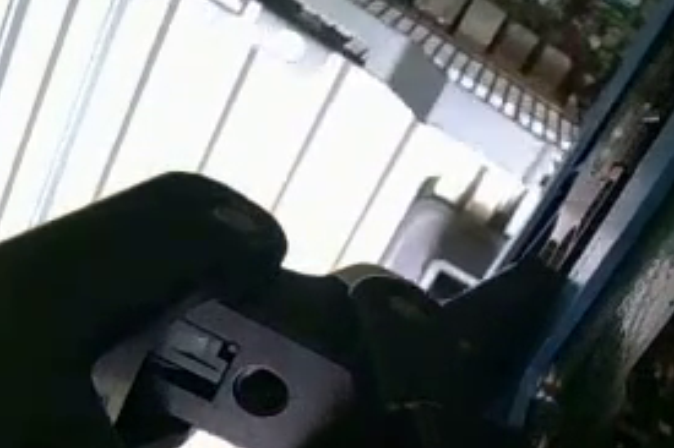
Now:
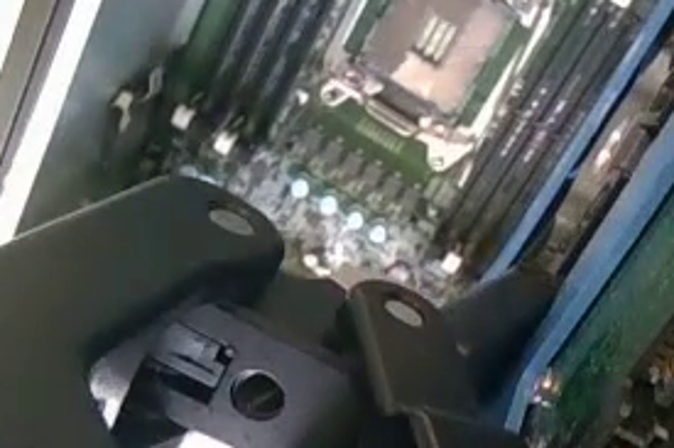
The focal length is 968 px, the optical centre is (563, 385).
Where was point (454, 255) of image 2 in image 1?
out of view
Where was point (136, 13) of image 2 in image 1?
out of view
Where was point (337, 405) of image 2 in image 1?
moved
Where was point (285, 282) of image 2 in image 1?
on the gripper
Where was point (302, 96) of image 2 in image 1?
out of view
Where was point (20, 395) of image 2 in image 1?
on the gripper
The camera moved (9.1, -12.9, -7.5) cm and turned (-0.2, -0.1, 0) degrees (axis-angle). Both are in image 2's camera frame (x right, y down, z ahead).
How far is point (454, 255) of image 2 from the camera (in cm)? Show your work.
In image 1: out of view, so can't triangulate
Depth ~ 45.7 cm
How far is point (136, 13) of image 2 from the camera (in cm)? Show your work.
In image 1: out of view, so can't triangulate
Depth ~ 35.7 cm
